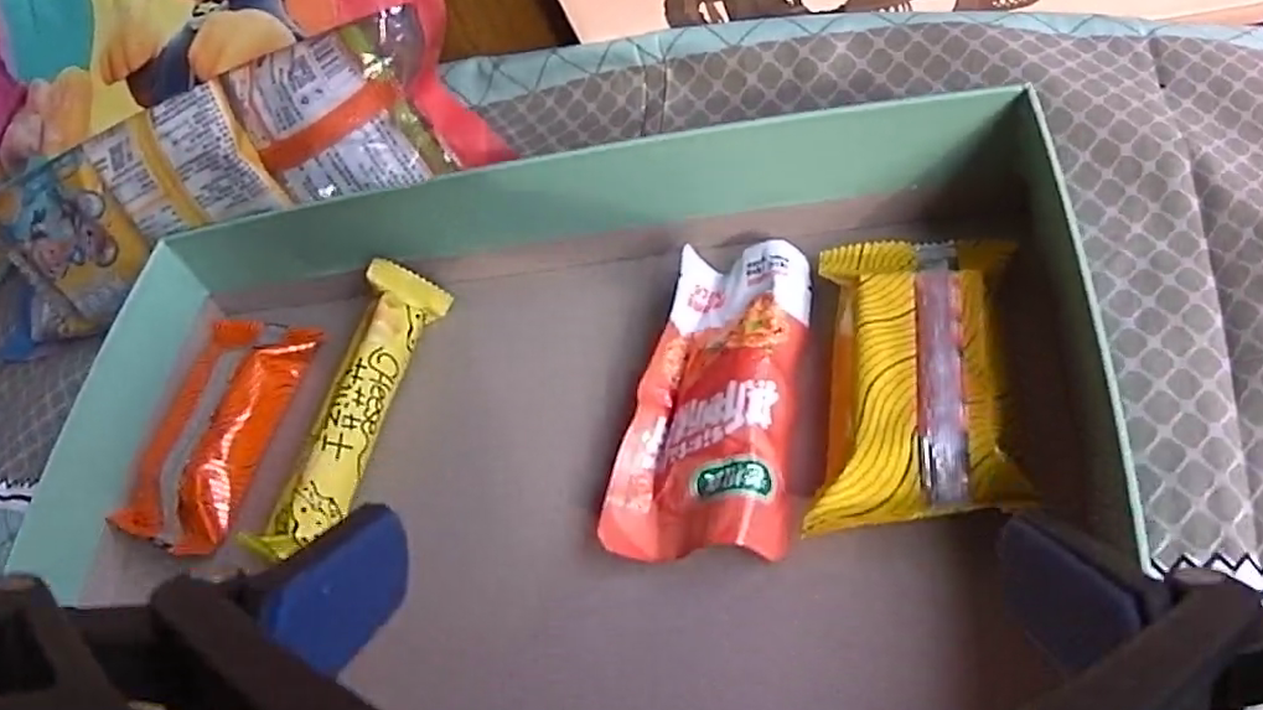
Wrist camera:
If a spotlight sweeping sideways lit the orange pack at x=703, y=459 first and then the yellow pack at x=916, y=352, which way was it moving, right or left? right
Which side of the orange pack at x=703, y=459, left or right from the camera's view, can a gripper come in from sideways with no risk of bumping the yellow pack at x=916, y=352? left
